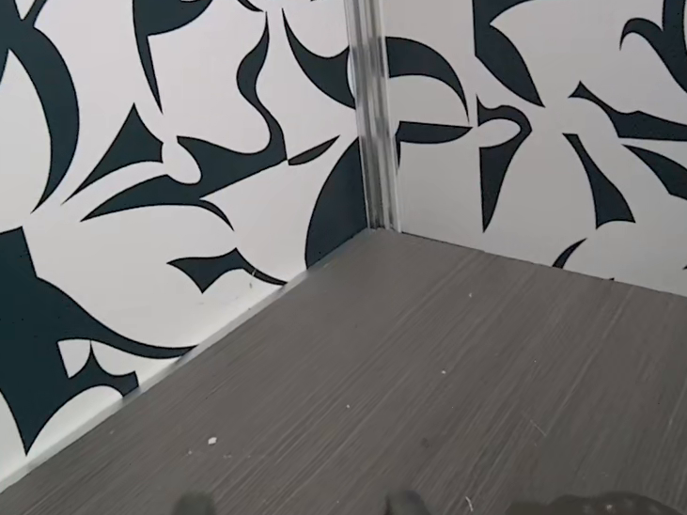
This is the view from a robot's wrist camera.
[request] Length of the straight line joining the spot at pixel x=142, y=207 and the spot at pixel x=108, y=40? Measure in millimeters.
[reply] about 154 mm
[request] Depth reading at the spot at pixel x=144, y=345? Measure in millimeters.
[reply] about 643 mm
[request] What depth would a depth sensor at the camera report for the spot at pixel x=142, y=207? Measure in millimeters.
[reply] about 610 mm
